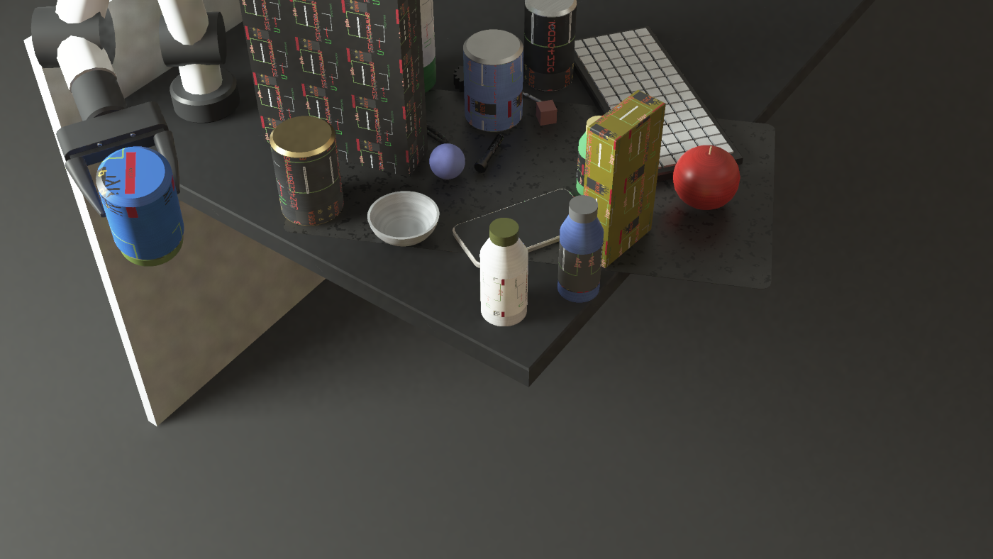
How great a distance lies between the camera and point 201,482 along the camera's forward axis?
1.91 meters

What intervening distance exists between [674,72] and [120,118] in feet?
2.38

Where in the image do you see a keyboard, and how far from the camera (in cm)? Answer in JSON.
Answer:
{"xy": [656, 76], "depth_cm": 160.7}

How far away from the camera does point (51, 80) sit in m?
1.51

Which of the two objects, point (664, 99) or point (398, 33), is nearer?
point (398, 33)

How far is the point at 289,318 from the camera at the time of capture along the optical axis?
2.16 m

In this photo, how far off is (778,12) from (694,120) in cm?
31.2

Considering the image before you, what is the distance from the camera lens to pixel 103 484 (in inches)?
75.13

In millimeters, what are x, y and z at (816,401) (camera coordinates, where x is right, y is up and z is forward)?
(529, -202, 2020)

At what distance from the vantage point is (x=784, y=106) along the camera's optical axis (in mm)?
2587

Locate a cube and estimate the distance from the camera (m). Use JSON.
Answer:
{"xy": [546, 112], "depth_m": 1.548}

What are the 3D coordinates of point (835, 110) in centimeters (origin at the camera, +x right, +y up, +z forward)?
(71.4, 35.7, 257.7)

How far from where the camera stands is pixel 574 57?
164.2 cm

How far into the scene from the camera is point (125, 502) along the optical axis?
1.88 meters

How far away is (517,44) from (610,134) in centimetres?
29.3

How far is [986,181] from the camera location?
7.913 feet

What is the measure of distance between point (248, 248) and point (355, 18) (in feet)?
2.40

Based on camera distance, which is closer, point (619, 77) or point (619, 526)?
point (619, 77)
